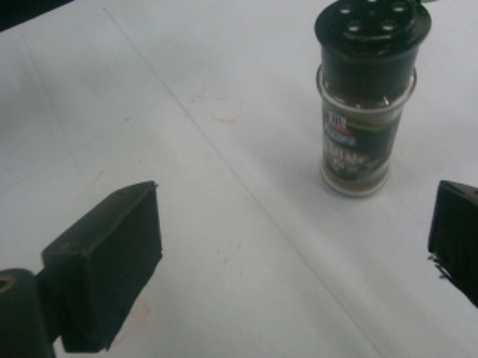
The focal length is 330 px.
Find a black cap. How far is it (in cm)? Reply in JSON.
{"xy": [372, 32], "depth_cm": 11.6}
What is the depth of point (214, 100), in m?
0.260
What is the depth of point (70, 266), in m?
0.060
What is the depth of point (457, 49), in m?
0.249
